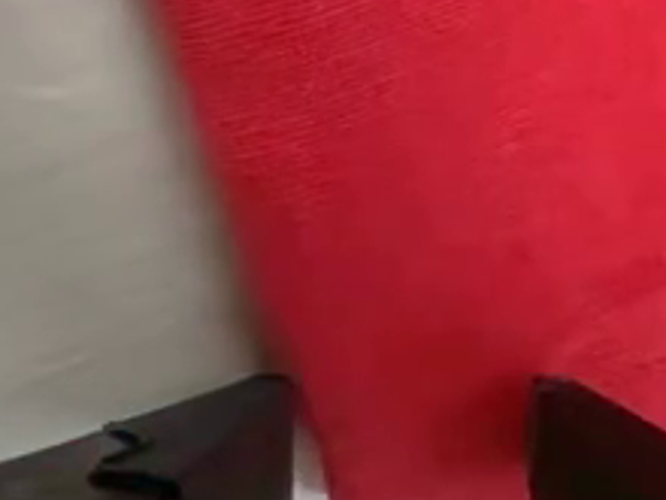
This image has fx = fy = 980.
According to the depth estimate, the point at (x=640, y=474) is 3 inches from the camera.
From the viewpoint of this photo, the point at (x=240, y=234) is 4 inches away.
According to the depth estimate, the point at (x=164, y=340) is 4 inches from the camera.
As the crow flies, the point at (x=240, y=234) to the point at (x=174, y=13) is 1 inch.
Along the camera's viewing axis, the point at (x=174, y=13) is 3 inches out.
